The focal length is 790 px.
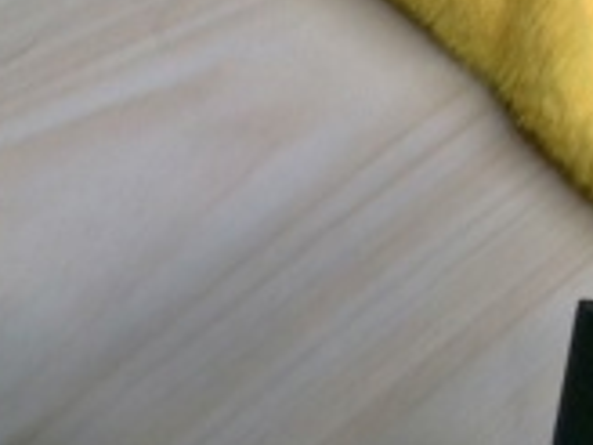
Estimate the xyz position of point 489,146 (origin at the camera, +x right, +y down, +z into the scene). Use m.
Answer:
(0.034, -0.013, 0.149)

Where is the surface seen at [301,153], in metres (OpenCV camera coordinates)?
(0.000, -0.012, 0.141)

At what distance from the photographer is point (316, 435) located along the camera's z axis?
4.55 inches

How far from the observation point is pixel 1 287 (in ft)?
0.386

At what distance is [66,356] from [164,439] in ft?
0.064

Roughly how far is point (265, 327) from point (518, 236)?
0.156ft

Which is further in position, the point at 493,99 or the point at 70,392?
the point at 493,99

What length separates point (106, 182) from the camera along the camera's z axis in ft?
0.429

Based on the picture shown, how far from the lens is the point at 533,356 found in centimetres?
12.9

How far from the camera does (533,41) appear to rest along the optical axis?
0.491 feet

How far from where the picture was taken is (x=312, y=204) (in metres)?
0.136

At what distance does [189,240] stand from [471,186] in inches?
2.01

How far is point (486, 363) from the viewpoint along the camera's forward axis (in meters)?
0.127

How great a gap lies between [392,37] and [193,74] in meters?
0.040

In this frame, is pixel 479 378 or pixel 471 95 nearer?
pixel 479 378

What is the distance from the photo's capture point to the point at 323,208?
13.6 centimetres

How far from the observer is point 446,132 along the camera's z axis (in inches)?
5.86

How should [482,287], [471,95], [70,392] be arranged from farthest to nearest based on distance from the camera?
1. [471,95]
2. [482,287]
3. [70,392]

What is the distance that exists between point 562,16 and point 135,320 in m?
0.095

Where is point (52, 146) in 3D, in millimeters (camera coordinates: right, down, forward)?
(-42, -13, 133)

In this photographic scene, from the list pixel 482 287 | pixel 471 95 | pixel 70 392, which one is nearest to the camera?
pixel 70 392

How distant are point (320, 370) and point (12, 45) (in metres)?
0.082
